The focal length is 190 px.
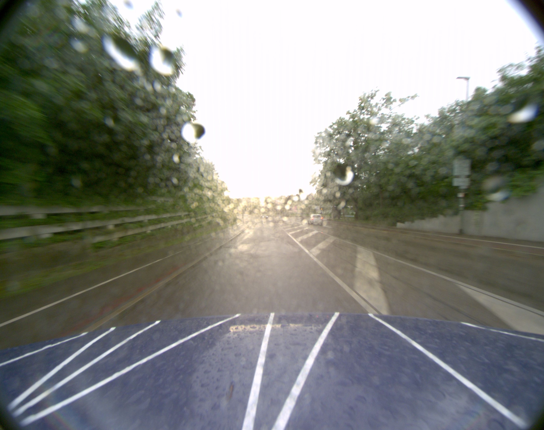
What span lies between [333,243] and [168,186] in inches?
512

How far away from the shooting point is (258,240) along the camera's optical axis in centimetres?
1277

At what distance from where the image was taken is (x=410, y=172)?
44.0ft

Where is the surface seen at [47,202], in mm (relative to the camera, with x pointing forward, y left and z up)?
(6127, 7236, 480)

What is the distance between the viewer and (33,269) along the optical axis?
5221 mm

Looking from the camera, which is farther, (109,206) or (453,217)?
(453,217)

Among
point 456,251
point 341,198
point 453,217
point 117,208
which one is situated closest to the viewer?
point 456,251

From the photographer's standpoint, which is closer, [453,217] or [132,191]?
[132,191]

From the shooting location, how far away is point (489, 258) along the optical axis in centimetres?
651

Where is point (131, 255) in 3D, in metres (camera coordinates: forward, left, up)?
(8.34, 6.17, -1.67)

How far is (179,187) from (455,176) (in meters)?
18.9

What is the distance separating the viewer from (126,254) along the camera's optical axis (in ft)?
27.6

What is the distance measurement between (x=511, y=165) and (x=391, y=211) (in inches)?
393

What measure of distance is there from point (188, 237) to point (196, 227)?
309cm

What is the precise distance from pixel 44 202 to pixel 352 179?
26.0 metres

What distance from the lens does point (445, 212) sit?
11.6 m

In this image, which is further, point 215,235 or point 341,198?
point 341,198

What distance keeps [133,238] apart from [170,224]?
3.65m

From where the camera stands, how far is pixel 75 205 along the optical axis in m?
7.02

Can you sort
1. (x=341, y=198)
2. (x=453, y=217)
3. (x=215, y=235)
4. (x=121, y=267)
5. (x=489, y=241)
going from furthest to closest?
(x=341, y=198) > (x=215, y=235) > (x=453, y=217) > (x=489, y=241) > (x=121, y=267)

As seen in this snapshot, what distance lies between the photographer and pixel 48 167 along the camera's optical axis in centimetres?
665

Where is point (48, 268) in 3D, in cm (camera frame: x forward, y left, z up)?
(556, 653, -148)

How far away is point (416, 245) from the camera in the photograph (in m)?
9.50
